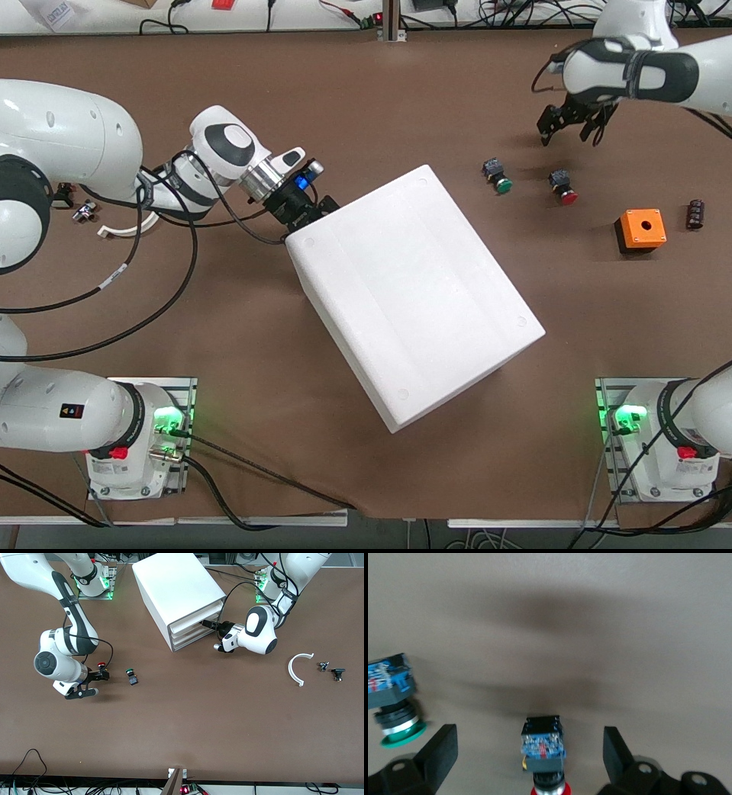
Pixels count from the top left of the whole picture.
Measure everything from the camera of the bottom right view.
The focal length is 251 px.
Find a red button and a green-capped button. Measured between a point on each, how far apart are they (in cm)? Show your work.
Red button: pixel (544, 750), depth: about 21.5 cm
Green-capped button: pixel (389, 698), depth: about 21.1 cm
Gap in the image plane: about 13.9 cm
Depth gap = 21.5 - 21.1 = 0.4 cm
Total distance = sqrt(gap in the image plane^2 + depth gap^2) = sqrt(13.9^2 + 0.4^2) = 13.9 cm
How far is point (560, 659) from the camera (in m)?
0.221
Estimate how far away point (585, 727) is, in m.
0.238
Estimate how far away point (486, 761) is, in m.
0.257
